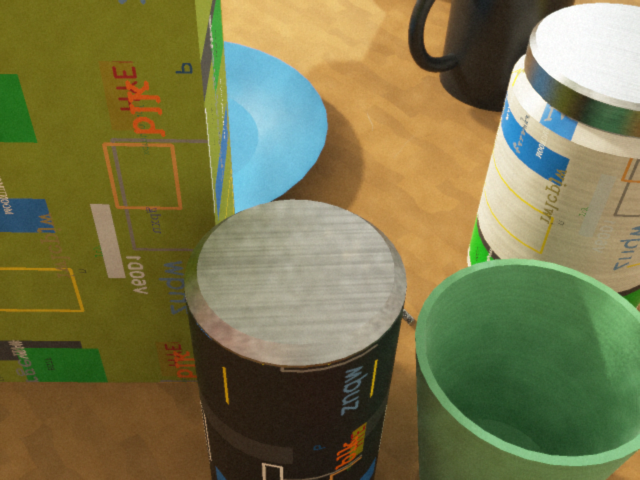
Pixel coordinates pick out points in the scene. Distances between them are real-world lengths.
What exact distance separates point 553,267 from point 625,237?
5.5cm

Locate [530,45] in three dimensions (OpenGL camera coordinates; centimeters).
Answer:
(8.4, 7.7, -29.5)

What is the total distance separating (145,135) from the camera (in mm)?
235

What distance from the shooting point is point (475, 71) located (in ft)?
1.562

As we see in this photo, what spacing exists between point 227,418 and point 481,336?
0.363 ft

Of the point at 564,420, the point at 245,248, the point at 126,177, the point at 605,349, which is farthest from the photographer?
the point at 564,420

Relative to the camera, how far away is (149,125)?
0.761ft

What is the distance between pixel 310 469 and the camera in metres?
0.238

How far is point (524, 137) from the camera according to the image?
0.300m

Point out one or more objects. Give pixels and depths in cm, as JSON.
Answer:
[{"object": "can", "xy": [294, 340], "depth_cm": 19.8}]

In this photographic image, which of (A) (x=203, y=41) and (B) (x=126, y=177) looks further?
(B) (x=126, y=177)

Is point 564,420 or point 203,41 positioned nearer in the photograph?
point 203,41

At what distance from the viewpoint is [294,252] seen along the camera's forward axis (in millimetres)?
222

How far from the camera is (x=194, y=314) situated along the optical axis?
0.683ft

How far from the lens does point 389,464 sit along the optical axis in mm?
307

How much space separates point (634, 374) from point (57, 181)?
0.676 feet

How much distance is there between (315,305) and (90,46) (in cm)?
9.8

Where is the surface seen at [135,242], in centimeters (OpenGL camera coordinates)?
(-6.7, -0.1, -26.8)
